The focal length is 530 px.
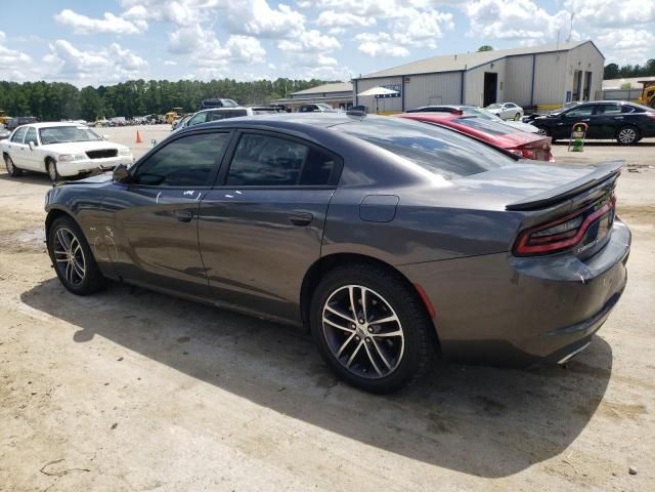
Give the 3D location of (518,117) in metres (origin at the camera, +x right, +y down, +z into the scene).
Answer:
(11.59, -7.80, 32.12)

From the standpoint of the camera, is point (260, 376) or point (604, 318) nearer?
point (604, 318)

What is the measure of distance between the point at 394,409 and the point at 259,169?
173 centimetres

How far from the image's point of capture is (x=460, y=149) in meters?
3.60

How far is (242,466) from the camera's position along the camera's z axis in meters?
2.57

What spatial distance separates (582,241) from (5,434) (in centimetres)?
325

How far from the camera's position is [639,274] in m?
4.92

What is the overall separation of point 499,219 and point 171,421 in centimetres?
207

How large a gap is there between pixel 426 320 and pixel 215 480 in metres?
1.31

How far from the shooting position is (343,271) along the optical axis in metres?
3.00

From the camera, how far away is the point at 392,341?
117 inches

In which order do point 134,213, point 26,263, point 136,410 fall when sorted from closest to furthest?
point 136,410 → point 134,213 → point 26,263

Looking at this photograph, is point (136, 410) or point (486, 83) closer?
point (136, 410)

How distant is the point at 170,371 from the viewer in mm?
3525

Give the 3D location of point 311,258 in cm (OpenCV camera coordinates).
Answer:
(-9, 8, 310)

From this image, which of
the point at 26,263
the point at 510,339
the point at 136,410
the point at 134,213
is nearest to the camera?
the point at 510,339

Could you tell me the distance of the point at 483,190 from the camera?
2.77 meters

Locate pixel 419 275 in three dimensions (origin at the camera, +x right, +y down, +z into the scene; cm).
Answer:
(47, 15, 272)

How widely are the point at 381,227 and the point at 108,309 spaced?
9.66 ft

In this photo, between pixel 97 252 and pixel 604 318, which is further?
pixel 97 252

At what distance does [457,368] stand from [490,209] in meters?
1.30

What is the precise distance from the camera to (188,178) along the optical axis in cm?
389

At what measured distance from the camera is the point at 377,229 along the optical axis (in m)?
2.82
